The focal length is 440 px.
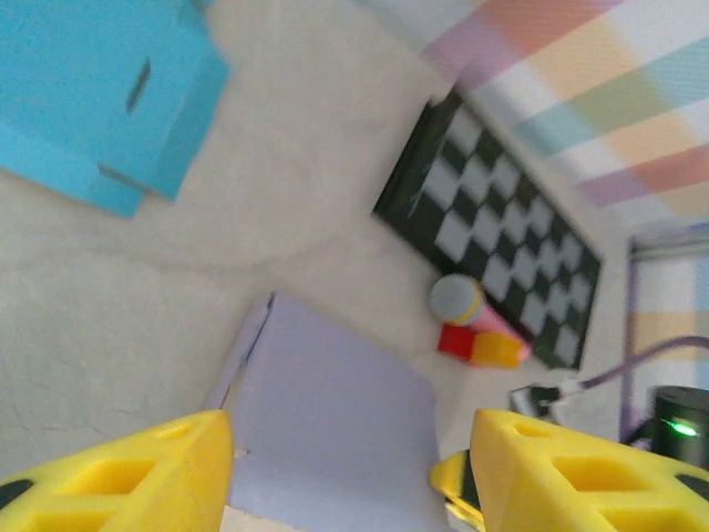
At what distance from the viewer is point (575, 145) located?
620 mm

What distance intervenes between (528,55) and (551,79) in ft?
0.153

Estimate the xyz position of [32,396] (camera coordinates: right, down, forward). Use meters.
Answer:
(-0.201, 0.082, 0.274)

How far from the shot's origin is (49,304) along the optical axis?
284 millimetres

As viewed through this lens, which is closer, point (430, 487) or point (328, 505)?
point (328, 505)

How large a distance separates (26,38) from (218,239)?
0.580 ft

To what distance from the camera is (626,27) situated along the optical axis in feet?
1.455

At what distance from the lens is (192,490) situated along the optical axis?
71 millimetres

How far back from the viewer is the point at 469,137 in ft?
1.611

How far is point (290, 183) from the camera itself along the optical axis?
1.309 feet

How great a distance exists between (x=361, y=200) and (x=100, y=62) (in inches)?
9.74

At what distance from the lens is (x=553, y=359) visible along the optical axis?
1.844ft

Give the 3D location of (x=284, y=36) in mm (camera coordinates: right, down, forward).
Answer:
(-61, -222, 414)

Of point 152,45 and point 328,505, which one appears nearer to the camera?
point 328,505

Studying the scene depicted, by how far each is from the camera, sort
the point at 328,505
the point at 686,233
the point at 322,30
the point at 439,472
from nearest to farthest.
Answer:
the point at 328,505 → the point at 439,472 → the point at 322,30 → the point at 686,233

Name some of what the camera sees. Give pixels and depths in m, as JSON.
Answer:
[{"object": "blue paper", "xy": [100, 78], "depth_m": 0.294}]

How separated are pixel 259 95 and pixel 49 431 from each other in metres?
0.306

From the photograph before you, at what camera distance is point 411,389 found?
16.15 inches
